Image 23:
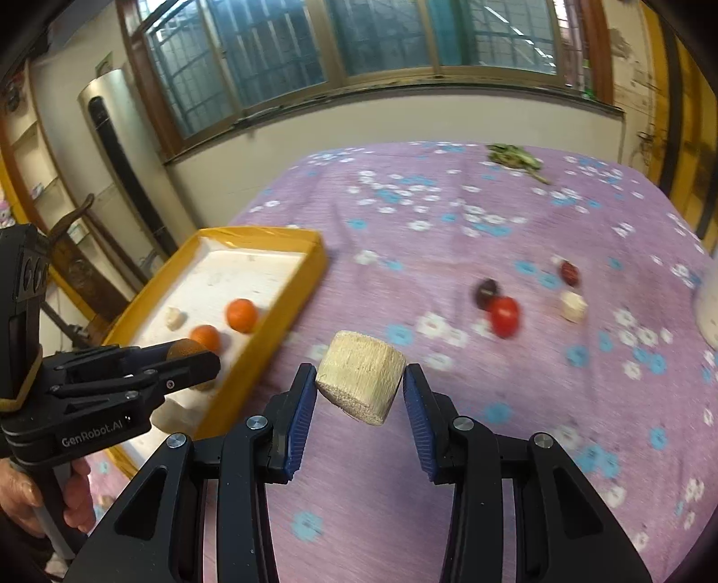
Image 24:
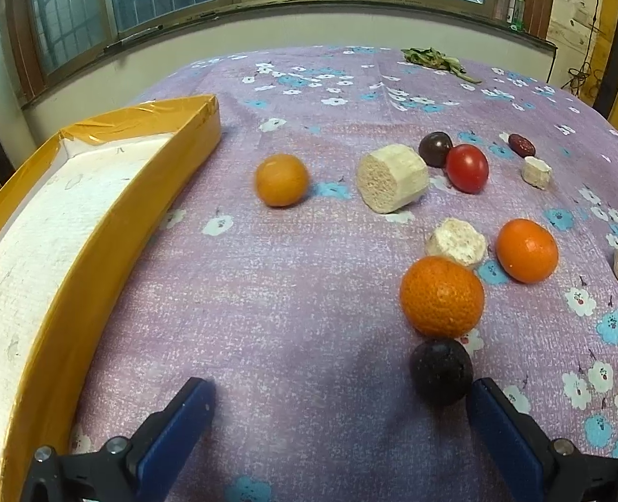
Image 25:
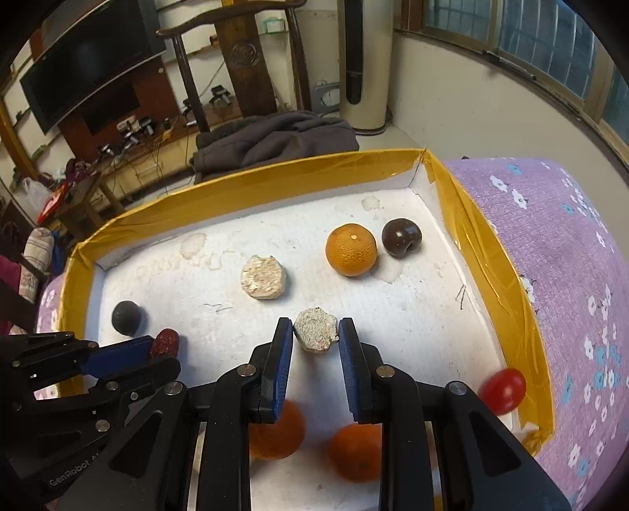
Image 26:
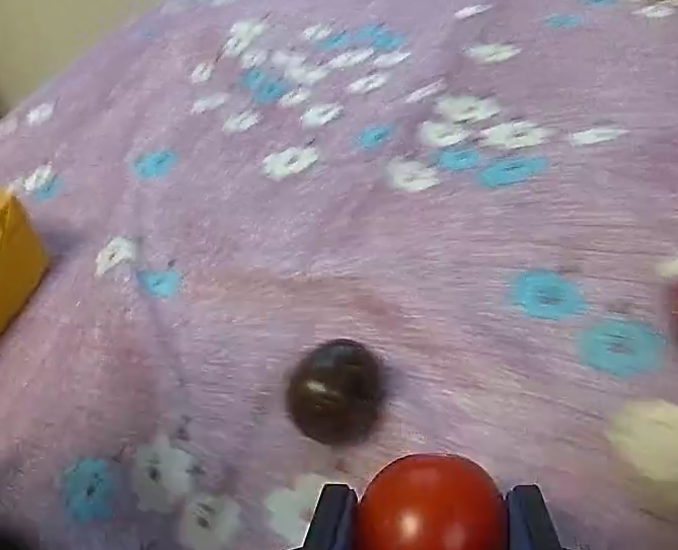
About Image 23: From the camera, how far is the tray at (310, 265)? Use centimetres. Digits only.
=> 27.9
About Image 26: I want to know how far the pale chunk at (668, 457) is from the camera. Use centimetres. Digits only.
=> 11.4
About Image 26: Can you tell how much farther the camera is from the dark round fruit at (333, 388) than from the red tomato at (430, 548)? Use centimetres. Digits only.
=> 5.5
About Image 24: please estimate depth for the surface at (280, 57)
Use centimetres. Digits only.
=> 46.1
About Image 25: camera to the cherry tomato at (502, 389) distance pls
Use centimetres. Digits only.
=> 9.2
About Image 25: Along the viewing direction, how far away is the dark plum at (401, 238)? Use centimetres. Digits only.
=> 14.9
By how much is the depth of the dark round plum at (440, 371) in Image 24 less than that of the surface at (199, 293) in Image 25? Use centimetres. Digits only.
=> 6.5
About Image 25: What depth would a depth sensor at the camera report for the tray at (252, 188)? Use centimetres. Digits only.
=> 16.3
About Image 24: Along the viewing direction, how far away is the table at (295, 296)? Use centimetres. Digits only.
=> 13.7
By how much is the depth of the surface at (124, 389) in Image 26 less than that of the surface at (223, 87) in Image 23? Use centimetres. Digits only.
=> 92.7
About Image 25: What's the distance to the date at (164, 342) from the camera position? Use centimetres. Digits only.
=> 12.3
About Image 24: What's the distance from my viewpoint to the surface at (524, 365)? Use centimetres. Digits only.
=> 10.2
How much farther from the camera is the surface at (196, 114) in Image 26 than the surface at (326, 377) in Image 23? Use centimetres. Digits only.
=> 24.5
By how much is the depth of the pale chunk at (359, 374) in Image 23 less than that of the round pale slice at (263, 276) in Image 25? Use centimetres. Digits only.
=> 3.9
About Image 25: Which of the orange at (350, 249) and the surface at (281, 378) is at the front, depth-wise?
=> surface at (281, 378)
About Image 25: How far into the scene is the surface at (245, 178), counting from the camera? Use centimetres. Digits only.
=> 15.4
